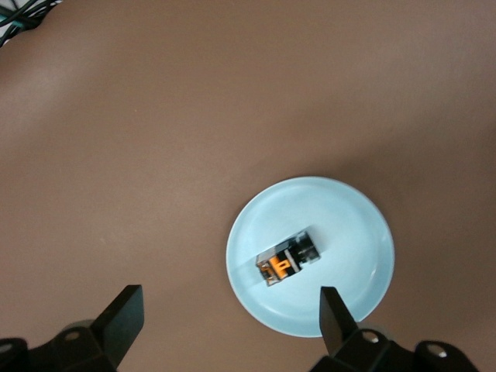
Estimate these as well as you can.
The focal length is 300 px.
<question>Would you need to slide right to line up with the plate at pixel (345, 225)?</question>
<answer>Yes</answer>
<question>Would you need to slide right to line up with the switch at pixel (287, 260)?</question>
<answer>Yes</answer>
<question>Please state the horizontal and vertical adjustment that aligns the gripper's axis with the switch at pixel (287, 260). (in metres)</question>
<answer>Right 0.05 metres, down 0.03 metres</answer>
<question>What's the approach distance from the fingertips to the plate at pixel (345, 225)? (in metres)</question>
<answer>0.18 metres</answer>
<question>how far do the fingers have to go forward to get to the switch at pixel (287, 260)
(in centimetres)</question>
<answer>15 centimetres</answer>
